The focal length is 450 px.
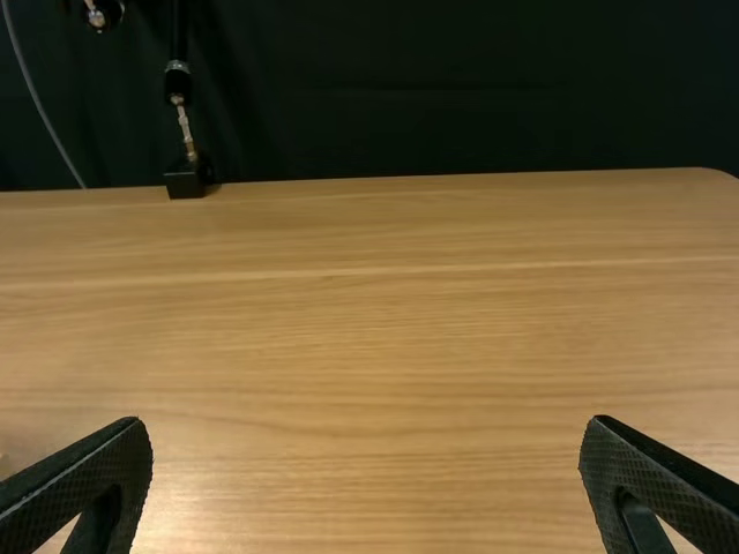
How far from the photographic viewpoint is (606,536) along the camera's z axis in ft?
0.276

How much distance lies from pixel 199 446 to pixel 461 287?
242mm

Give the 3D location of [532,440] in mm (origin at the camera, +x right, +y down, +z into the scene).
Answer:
(101, 95, 262)

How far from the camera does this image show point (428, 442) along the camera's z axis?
0.264 meters

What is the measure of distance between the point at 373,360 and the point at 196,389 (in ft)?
0.405

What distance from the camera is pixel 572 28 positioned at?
0.601m

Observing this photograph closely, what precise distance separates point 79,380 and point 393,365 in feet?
0.733

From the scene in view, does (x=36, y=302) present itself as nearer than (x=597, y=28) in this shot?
Yes

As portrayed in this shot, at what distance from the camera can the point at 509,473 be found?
0.245 m

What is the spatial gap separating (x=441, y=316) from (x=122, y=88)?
58.7cm

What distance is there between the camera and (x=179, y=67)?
55.6 centimetres

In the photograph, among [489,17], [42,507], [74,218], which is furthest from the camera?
[489,17]

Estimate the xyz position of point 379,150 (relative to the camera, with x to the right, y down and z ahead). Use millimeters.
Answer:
(27, -201, 701)

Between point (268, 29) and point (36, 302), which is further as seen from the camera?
point (268, 29)

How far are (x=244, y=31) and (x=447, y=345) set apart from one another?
0.536 metres

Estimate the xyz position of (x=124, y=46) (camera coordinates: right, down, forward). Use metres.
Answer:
(-0.329, -0.323, 0.614)

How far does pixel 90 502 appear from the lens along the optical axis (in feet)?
0.254

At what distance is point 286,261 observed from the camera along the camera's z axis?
441 millimetres

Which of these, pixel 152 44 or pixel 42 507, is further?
pixel 152 44

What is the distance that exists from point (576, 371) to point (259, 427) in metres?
0.215

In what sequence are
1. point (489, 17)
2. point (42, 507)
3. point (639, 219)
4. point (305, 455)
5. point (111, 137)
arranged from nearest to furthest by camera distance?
point (42, 507) < point (305, 455) < point (639, 219) < point (489, 17) < point (111, 137)

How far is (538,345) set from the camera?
1.079 ft

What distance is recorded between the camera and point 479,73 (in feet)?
2.083
